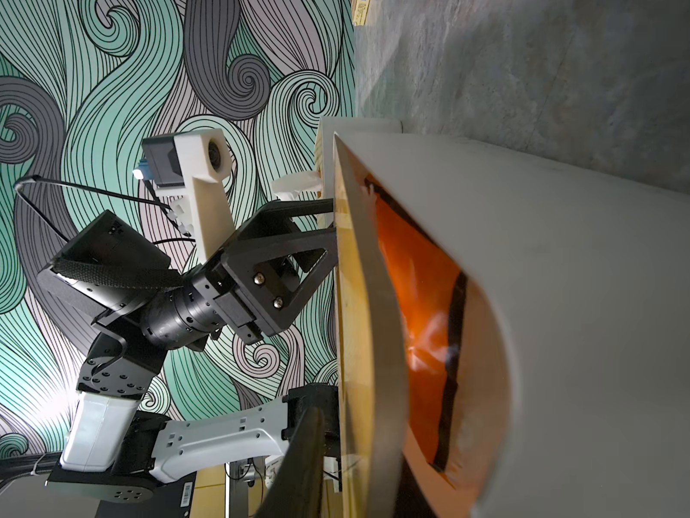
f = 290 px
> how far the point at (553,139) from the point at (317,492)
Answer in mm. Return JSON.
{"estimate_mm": 148}
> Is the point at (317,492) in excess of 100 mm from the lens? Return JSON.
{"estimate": false}
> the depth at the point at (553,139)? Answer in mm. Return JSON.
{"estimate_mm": 126}
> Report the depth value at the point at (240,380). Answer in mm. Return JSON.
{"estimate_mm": 760}
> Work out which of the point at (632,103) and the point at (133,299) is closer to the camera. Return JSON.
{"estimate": "point at (632,103)"}
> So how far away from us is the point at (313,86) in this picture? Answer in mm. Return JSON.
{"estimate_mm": 663}
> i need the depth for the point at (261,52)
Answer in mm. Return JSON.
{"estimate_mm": 632}
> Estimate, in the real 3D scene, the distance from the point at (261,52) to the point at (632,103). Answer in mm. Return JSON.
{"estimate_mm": 712}
